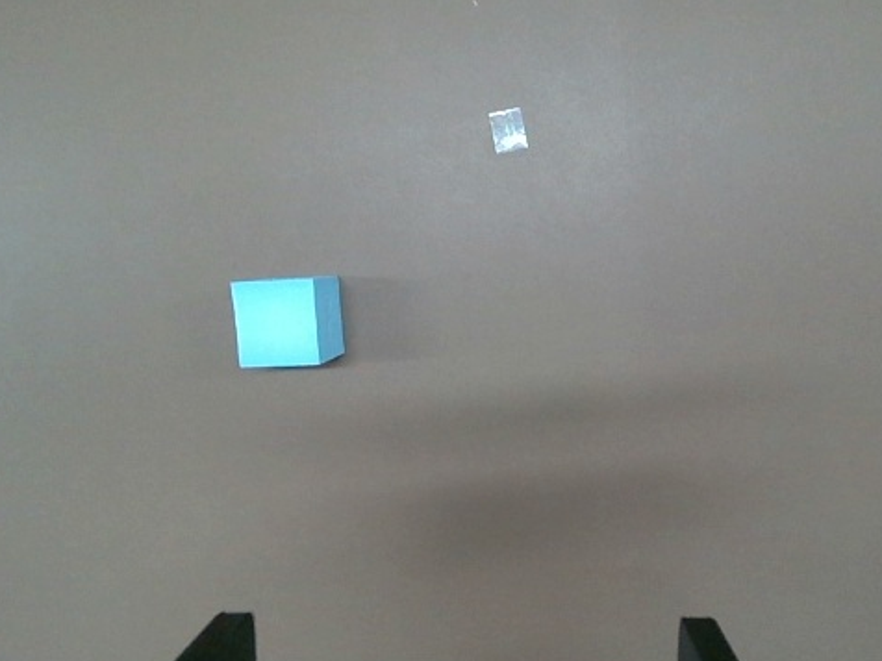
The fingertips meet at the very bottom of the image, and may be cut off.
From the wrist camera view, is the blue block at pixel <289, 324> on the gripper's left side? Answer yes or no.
yes

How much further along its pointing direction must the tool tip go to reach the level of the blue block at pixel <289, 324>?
13.3in

